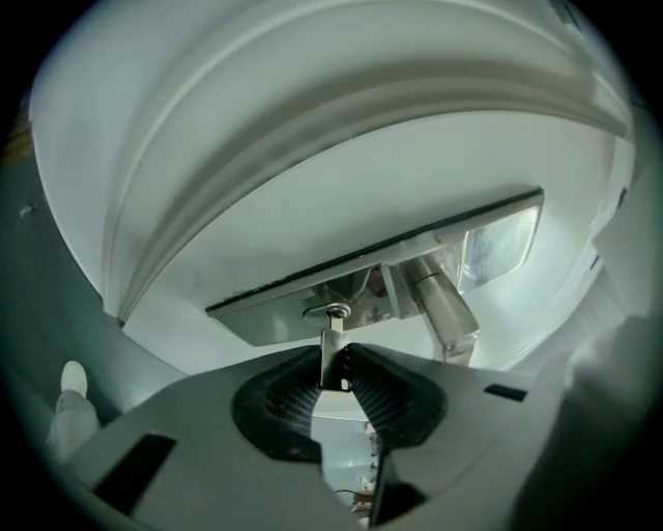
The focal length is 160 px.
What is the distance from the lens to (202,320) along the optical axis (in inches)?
7.17

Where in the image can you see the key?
(329, 343)

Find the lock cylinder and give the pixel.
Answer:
(335, 310)

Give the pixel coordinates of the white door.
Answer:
(310,175)

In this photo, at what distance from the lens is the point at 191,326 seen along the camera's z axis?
7.47 inches
